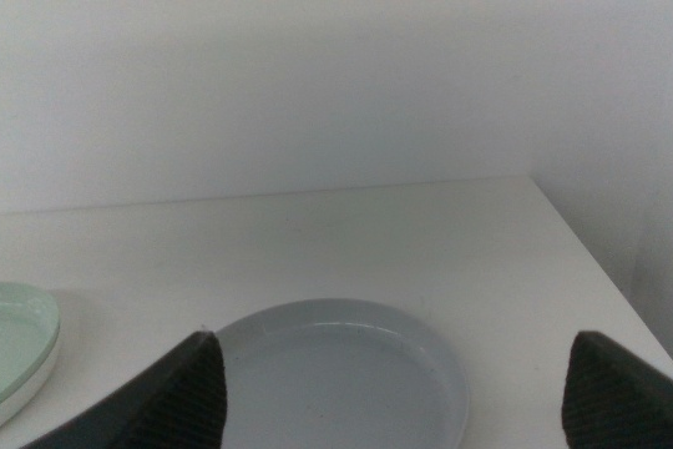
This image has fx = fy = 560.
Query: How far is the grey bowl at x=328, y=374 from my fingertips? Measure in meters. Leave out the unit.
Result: 0.263
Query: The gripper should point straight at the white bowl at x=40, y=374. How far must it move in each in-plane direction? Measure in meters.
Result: 0.225 to the left, 0.156 down
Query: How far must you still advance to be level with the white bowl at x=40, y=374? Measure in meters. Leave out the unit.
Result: 0.220
